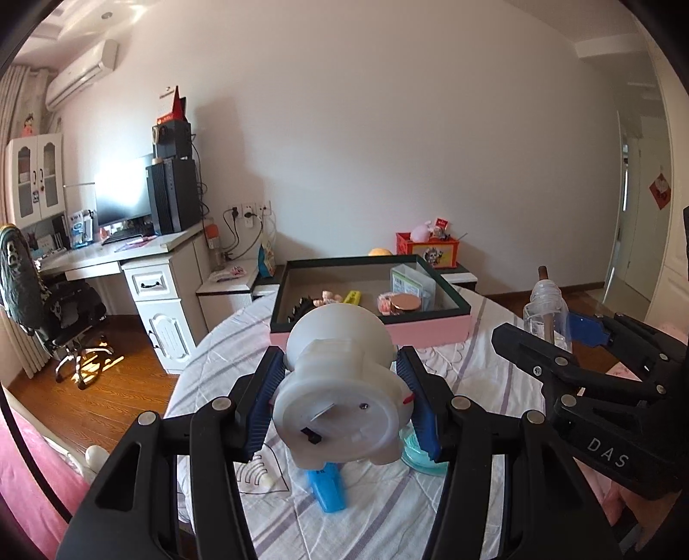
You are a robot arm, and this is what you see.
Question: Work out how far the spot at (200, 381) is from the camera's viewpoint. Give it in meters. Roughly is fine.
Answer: Around 0.30m

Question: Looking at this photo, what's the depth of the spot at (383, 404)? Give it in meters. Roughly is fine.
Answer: Around 0.07m

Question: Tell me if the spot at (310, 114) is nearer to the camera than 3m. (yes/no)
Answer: Yes

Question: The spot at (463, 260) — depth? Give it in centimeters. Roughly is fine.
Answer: Around 168cm

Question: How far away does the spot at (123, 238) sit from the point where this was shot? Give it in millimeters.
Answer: Around 1189mm

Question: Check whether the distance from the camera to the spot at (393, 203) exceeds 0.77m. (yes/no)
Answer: Yes

